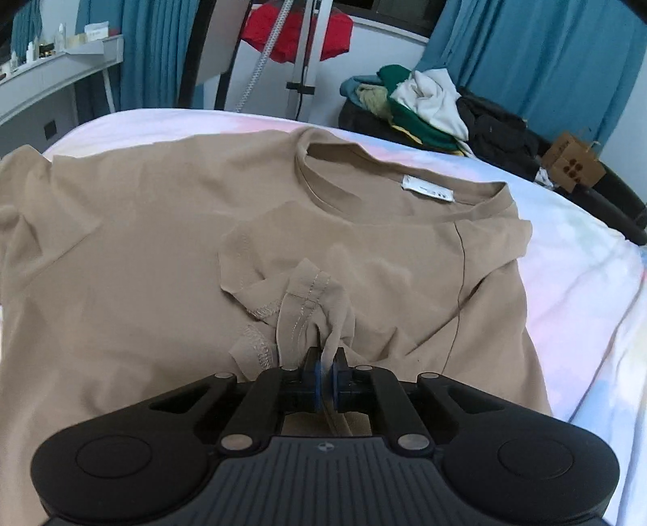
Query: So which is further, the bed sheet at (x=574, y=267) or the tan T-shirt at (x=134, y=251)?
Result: The bed sheet.
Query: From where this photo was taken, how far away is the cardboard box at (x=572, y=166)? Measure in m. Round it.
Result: Close to 1.10 m.
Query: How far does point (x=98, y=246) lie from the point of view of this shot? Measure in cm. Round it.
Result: Depth: 16 cm.
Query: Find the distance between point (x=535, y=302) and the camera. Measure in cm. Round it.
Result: 24 cm, roughly.
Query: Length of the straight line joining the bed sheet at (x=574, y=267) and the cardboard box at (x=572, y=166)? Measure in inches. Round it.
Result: Just about 54 in.
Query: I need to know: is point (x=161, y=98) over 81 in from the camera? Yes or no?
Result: no
